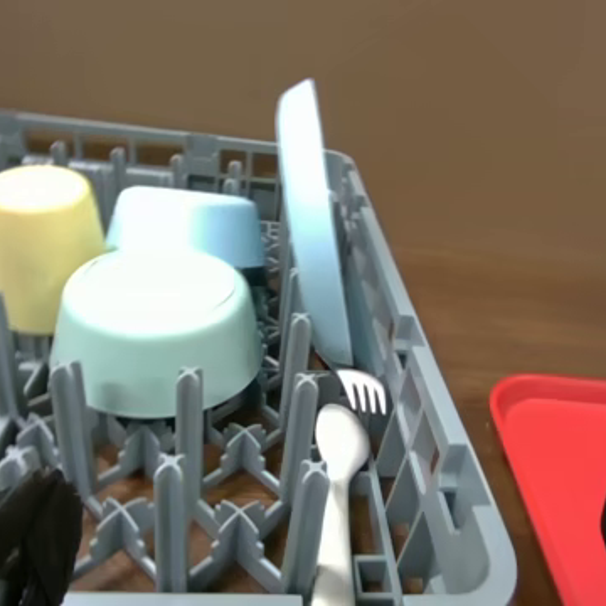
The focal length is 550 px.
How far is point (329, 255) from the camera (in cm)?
27.7
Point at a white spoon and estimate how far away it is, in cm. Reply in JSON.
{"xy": [339, 430], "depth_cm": 29.9}
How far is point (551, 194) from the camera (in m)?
0.604
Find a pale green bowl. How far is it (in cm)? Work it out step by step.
Pixel: (157, 317)
Edge pixels: (56, 334), (258, 334)
Size in pixels = 258 - 56 = 202 px
True size: about 10.3 cm
Depth = focal length * true size / size in pixels = 550 * 10.3 / 202 = 28.0 cm
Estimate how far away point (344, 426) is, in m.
0.302
